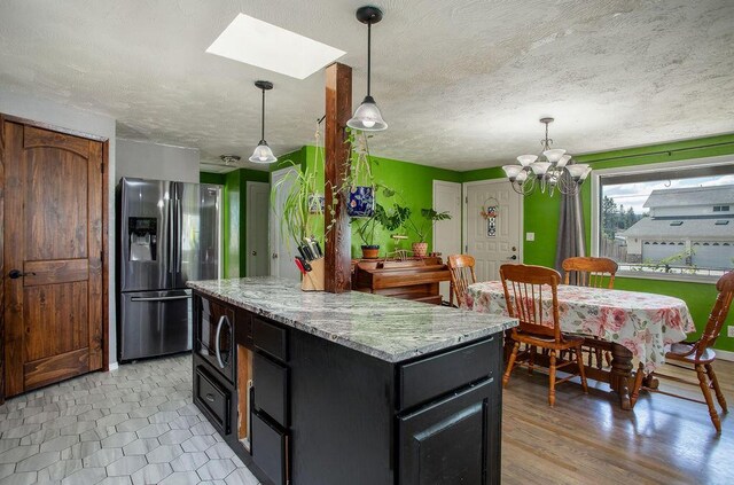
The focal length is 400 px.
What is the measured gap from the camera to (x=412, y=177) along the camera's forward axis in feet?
18.5

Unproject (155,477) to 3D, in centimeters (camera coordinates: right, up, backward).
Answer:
(-105, -117, -197)

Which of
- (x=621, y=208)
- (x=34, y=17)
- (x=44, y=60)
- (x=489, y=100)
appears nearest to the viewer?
(x=34, y=17)

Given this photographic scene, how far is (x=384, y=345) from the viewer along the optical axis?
3.89ft

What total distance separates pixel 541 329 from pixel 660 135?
2660mm

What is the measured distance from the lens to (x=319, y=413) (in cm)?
146

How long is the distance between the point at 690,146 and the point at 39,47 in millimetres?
5535

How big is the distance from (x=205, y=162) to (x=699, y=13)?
532 centimetres

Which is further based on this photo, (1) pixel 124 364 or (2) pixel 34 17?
(1) pixel 124 364

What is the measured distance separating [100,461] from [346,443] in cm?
164

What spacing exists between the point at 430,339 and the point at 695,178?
457 cm

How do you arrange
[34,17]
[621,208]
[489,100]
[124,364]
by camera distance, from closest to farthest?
[34,17] → [489,100] → [124,364] → [621,208]

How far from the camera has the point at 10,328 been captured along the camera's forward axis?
9.50 ft

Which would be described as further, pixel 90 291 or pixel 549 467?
pixel 90 291

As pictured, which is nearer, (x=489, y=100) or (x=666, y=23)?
(x=666, y=23)

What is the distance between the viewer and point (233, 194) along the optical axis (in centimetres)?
643

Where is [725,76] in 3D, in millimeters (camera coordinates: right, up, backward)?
(2281, 1058, -2525)

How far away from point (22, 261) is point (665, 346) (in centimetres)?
458

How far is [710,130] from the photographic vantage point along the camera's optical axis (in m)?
3.78

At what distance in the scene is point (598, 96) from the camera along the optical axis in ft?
9.51

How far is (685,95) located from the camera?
286 centimetres

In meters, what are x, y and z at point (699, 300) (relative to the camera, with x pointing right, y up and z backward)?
(3.43, -0.60, -4.10)

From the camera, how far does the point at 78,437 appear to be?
2.37 meters
